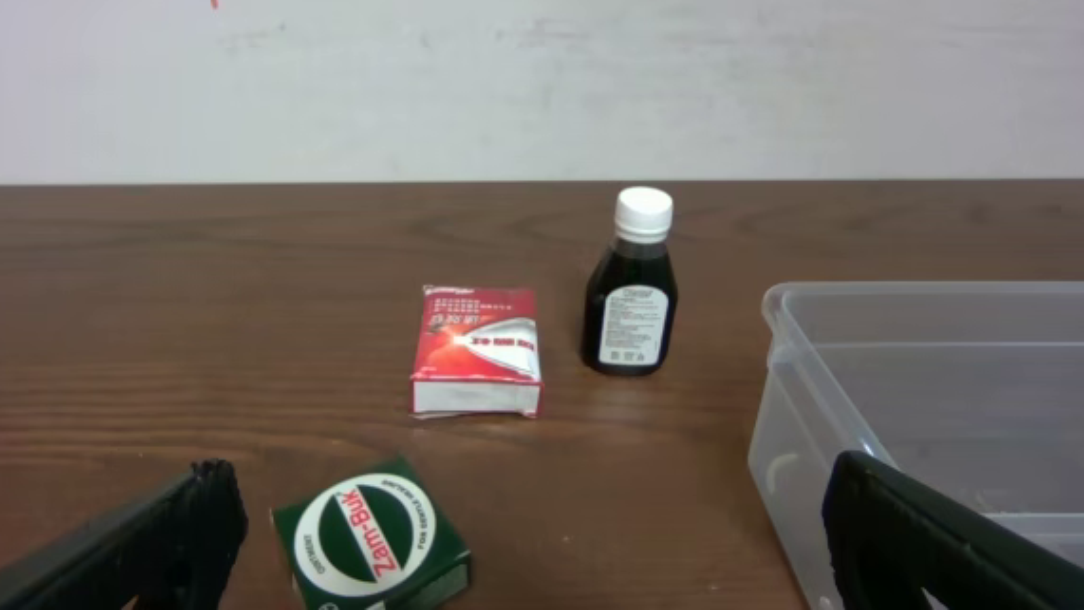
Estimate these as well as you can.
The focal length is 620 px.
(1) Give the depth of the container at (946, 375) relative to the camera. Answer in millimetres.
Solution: Estimated at 297 mm.
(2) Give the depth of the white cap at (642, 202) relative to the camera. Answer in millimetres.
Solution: Estimated at 328 mm.
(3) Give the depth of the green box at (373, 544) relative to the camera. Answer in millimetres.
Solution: Estimated at 242 mm.
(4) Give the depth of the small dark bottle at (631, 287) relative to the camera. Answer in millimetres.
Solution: Estimated at 341 mm.
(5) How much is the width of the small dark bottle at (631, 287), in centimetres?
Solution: I'd put it at 4.8 cm.
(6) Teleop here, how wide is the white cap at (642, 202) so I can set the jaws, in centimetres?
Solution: 2.9 cm, roughly.
